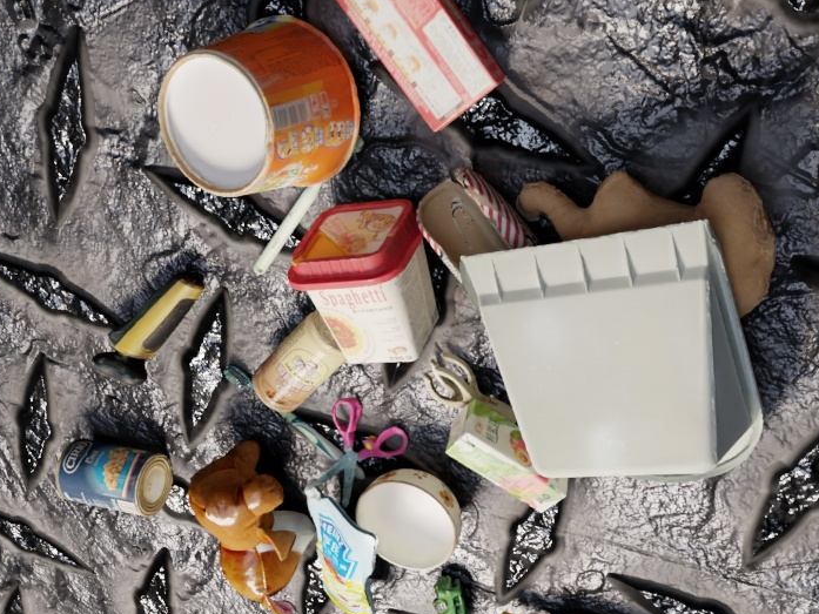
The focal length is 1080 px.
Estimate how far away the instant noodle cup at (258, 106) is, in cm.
92.9
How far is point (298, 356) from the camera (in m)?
1.061
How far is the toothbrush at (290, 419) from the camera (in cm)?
116.4
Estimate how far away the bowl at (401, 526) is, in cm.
113.7
